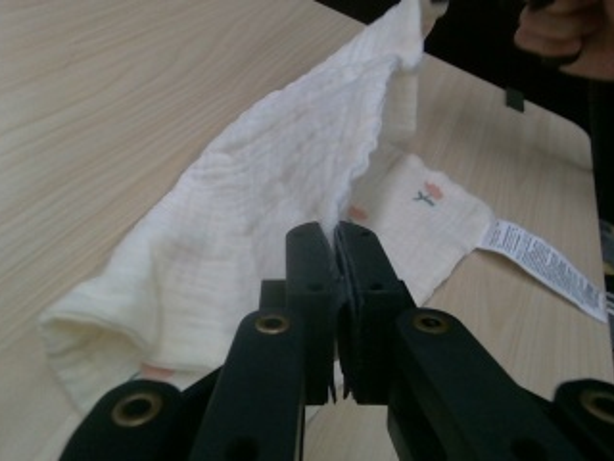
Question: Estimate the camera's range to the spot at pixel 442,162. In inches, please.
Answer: Around 13.5 inches.

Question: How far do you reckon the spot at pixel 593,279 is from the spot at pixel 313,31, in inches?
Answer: Around 13.5 inches.

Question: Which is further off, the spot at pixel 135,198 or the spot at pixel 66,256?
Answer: The spot at pixel 135,198.

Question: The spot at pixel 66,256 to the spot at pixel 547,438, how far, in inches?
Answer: Around 8.1 inches.

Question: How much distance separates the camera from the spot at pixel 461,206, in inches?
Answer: Around 12.2 inches.

